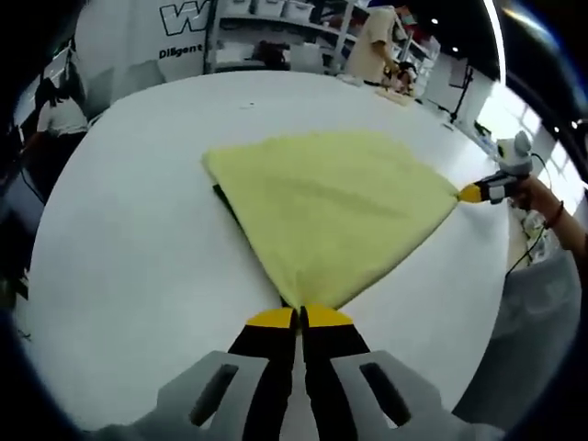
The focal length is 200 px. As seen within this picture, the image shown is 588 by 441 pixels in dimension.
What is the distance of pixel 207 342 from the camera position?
0.332 ft

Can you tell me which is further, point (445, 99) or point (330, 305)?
point (445, 99)

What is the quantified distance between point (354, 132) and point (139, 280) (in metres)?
0.39

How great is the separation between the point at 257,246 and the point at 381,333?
12.0cm

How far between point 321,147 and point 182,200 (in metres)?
0.20

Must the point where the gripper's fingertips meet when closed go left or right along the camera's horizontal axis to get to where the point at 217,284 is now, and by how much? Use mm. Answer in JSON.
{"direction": "left", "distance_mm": 57}

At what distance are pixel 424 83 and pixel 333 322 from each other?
5238mm

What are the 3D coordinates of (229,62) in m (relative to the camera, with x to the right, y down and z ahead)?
(-0.661, -1.510, 1.313)

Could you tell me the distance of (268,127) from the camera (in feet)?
0.98

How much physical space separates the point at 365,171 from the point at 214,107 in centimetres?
34.1

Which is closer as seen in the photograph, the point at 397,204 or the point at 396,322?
the point at 396,322

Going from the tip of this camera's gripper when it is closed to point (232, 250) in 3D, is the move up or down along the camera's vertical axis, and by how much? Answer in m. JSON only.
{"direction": "up", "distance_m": 0.026}

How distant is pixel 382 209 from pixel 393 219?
0.052 feet

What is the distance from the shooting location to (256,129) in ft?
0.95

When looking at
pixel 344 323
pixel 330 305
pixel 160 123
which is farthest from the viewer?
pixel 160 123

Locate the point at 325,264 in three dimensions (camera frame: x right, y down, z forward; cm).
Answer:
(2.1, 3.3, 14.5)

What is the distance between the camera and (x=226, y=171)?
204 mm

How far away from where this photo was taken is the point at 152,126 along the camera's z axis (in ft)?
0.89

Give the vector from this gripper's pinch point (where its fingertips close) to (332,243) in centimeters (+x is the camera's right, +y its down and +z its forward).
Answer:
(3.0, -3.2, 3.4)

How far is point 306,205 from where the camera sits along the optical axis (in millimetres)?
179

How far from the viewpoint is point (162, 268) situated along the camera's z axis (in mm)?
126

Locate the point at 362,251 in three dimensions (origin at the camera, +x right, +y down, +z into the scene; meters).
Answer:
(0.054, 0.026, 0.158)

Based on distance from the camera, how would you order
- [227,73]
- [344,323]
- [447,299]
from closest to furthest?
[344,323] < [447,299] < [227,73]

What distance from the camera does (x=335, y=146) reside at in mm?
276

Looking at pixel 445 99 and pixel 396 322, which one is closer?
pixel 396 322

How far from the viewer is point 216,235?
6.13 inches

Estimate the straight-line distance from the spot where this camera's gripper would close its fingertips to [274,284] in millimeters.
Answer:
20
